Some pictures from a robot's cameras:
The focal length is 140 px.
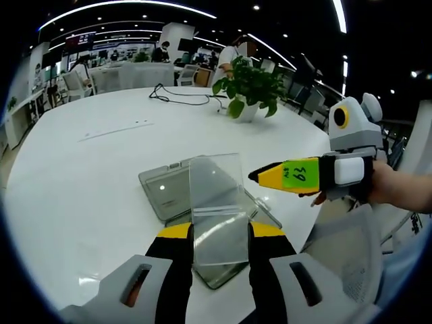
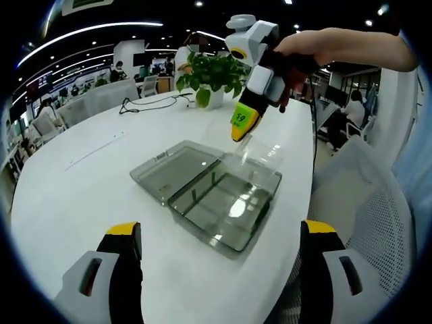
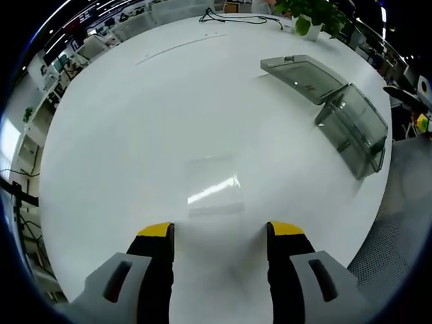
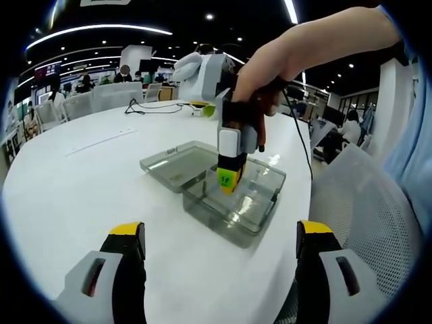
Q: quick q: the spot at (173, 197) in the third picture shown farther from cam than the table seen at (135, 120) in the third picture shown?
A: nope
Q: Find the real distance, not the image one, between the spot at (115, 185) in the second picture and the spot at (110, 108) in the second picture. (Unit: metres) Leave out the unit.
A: 0.92
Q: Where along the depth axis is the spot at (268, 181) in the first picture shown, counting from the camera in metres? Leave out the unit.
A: 0.11
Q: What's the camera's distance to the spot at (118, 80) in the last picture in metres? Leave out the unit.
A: 2.52
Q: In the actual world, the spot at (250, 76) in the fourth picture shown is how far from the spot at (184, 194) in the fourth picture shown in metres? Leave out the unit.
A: 0.16
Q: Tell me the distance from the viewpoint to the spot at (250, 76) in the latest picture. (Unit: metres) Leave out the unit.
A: 0.12
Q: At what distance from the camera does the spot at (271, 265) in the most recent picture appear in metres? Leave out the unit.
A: 0.14
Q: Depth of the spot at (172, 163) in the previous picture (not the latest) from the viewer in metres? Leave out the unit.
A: 0.15
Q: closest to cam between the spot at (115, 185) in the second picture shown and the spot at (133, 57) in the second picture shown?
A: spot at (115, 185) in the second picture shown
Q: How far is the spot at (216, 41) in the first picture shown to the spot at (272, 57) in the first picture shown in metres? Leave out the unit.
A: 2.18
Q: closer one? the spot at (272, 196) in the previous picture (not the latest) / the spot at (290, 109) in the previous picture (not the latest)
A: spot at (272, 196) in the previous picture (not the latest)
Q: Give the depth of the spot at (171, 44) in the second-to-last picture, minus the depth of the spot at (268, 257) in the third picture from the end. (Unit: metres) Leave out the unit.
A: 0.14
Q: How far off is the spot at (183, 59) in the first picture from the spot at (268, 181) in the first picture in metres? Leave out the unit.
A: 3.91
